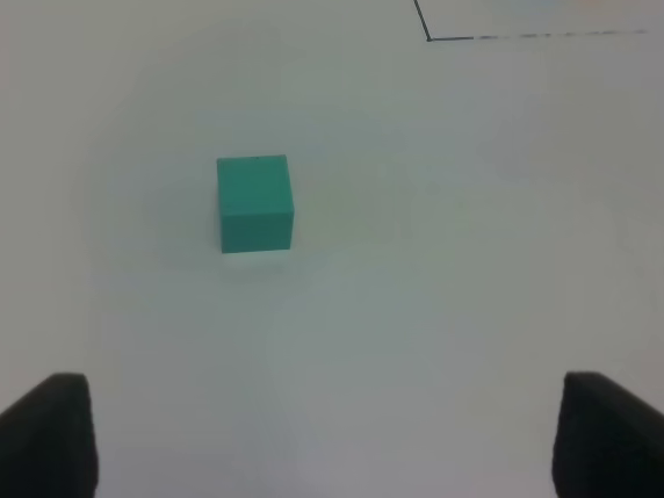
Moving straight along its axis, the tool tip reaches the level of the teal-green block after 252mm.
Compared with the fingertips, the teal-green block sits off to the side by 33mm left.
